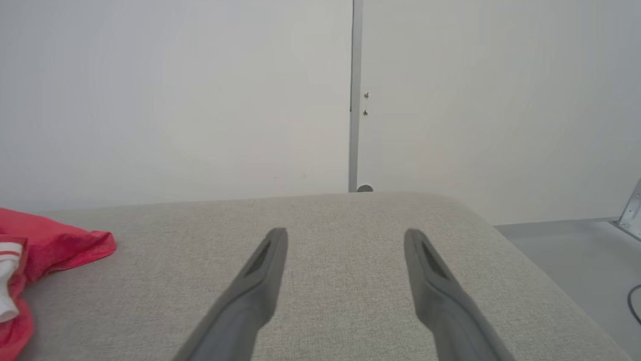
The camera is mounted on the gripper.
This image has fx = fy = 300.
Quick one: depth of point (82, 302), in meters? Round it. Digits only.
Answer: 0.25
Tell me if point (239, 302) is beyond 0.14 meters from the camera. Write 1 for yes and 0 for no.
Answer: 0
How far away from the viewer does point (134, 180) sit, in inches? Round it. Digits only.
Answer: 25
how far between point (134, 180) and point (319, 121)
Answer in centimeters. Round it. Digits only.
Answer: 40
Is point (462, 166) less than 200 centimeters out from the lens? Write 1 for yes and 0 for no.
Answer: 1
